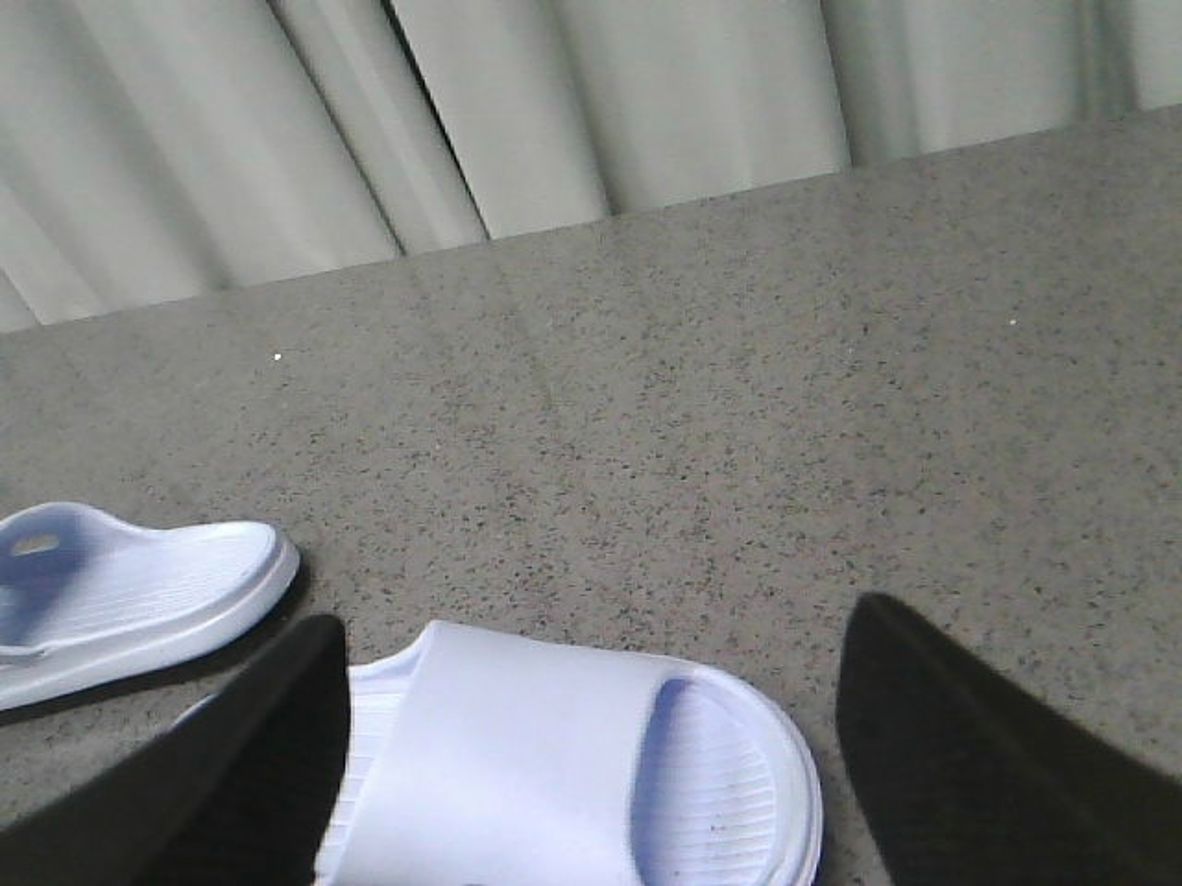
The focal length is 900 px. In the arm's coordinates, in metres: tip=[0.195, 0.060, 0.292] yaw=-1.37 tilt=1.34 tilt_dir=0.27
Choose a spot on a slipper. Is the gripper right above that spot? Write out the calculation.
Slipper: at (108, 598)
Going straight down, the gripper lands: below the picture
Error right in the picture ≈ -0.274 m
Error up in the picture ≈ 0.226 m
Picture right, in the arm's axes = (cos(yaw), sin(yaw)) = (cos(-1.37), sin(-1.37)) = (0.199, -0.980)
Picture up, in the arm's axes = (-sin(yaw), cos(yaw)) = (0.980, 0.199)
Move = error right × picture right + error up × picture up = -0.274 × (0.199, -0.980) + 0.226 × (0.980, 0.199) = (0.167, 0.313) m
Target = tip + move = (0.195, 0.060) + (0.167, 0.313) = (0.362, 0.373) m
Length of the move = √(0.167² + 0.313²) = 0.355 m
Lined up (within 0.02 m)? 0.355 ≥ 0.02, so no
